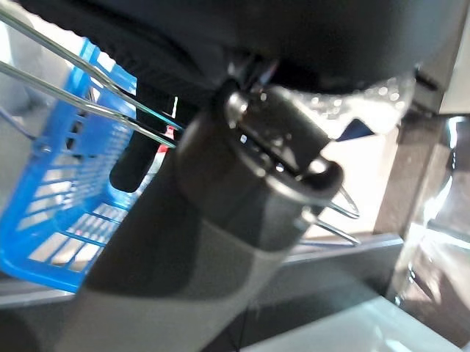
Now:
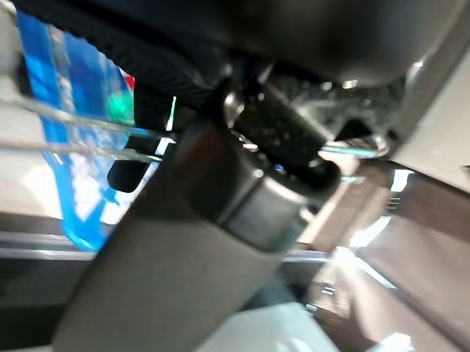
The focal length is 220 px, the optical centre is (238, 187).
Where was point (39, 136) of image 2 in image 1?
hidden
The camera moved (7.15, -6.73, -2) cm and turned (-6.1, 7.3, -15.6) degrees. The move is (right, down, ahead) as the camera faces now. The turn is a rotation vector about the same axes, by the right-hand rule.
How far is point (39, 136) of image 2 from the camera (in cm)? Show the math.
In image 1: hidden, so can't triangulate
Depth by eye ≈ 44.8 cm
